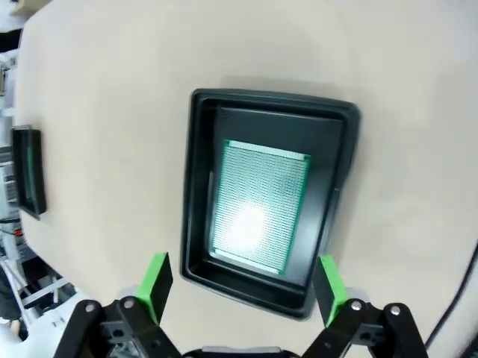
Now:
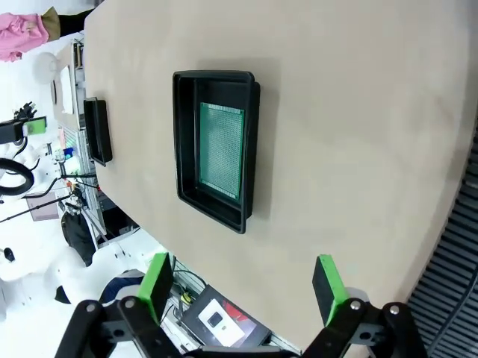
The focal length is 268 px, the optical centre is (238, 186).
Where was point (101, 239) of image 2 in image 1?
[24, 293]
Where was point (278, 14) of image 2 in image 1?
[373, 36]
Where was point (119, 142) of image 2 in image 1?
[59, 189]
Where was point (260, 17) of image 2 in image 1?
[345, 34]
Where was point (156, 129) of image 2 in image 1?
[128, 174]
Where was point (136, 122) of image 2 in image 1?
[91, 163]
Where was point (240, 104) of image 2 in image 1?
[304, 146]
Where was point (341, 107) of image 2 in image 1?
[447, 158]
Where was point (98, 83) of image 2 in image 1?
[33, 108]
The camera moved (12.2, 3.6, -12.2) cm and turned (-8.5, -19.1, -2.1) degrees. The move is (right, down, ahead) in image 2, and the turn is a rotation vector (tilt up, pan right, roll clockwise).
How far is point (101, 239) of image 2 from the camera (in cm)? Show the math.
Match in image 1: (24, 293)
Lens distortion: too large to triangulate
Estimated depth ~ 194.5 cm
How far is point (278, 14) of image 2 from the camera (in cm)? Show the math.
Match in image 1: (373, 36)
Lens distortion: too large to triangulate
Estimated depth ~ 23.1 cm
